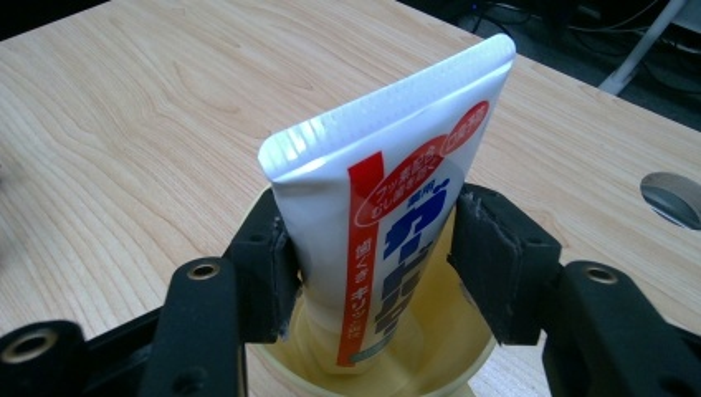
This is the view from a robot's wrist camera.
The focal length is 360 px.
Please compute the straight-line distance between the disc located at [672, 199] and the white toothpaste tube located at [389, 207].
Answer: 30 centimeters
the depth at the yellow cup located at [397, 364]?
Answer: 18 centimeters
What's the z-distance of the white toothpaste tube located at [389, 207] from the camera?
Answer: 7 centimeters
Can you see whether the disc located at [672, 199] or the spot at [71, 265] is farther from the camera?
Answer: the disc located at [672, 199]
Relative to the spot at [554, 164], how far back does the spot at [290, 48] sit?
Answer: 8 centimeters
Say which is more distant from the camera: the spot at [113, 306] or the spot at [387, 181].
Answer: the spot at [113, 306]
